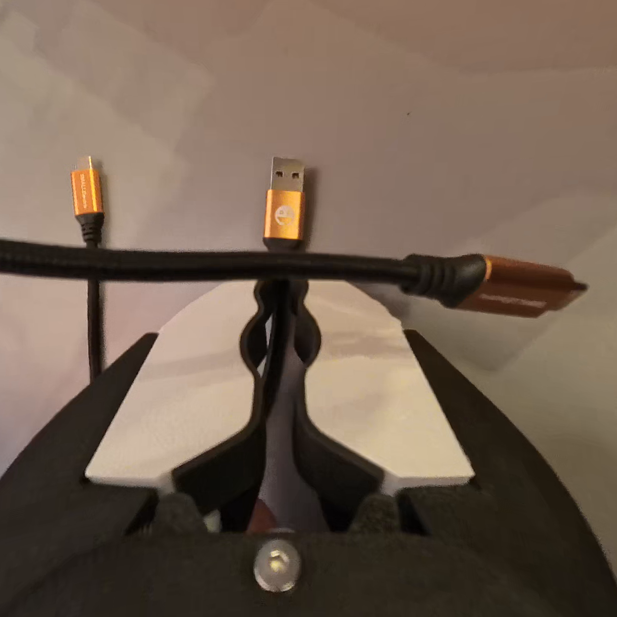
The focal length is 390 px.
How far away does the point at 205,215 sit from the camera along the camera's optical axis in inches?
6.11

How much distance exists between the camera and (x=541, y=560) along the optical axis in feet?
0.19

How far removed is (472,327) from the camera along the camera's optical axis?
13.1cm

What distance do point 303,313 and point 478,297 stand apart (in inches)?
1.70

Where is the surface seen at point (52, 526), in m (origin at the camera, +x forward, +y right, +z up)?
(0.055, -0.038, -0.032)

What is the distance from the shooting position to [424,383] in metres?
0.08

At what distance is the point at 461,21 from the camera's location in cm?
13.6

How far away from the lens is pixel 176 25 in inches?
6.40

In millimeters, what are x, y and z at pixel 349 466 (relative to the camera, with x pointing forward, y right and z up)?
(67, 6, -27)

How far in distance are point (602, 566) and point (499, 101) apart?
0.13 m

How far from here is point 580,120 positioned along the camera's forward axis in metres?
0.13

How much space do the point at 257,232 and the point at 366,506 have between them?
111mm

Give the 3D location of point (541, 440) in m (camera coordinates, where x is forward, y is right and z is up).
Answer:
(0.125, 0.070, -0.040)

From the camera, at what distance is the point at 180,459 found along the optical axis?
0.07m

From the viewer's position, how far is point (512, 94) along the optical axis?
0.13 m
